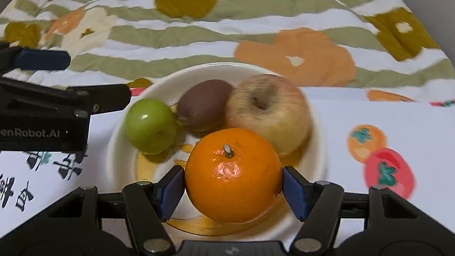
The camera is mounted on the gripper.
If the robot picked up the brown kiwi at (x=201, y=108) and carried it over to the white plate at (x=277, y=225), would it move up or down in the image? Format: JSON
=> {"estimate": "down"}
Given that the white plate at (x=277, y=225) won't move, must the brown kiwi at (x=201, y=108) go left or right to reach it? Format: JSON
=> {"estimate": "right"}
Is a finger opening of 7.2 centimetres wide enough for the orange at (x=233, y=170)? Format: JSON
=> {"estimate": true}
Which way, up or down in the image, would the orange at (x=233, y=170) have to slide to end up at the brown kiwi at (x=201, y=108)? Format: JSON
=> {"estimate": "up"}
